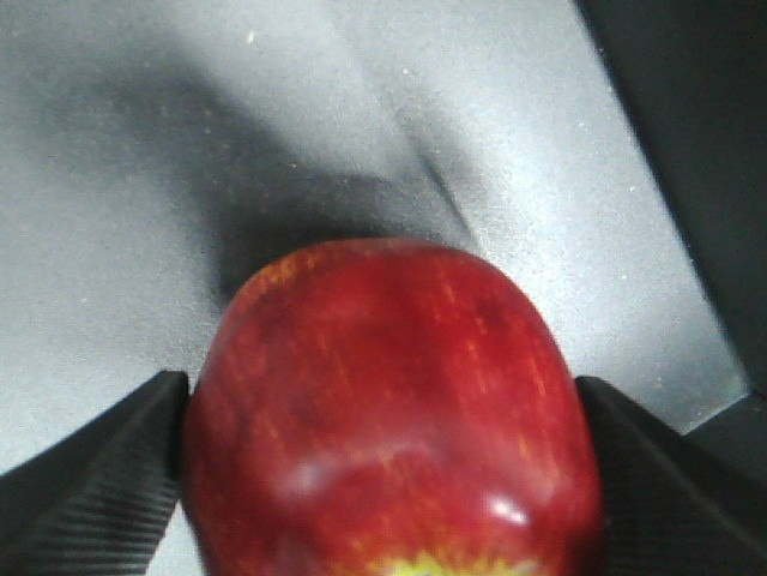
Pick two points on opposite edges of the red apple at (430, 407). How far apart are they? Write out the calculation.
True size ≈ 6.5 cm
Opposite edges: (189, 407), (580, 407)
Size in pixels = 580 − 189 = 391 px
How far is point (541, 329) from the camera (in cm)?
10.4
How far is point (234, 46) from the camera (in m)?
0.124
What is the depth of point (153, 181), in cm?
13.2
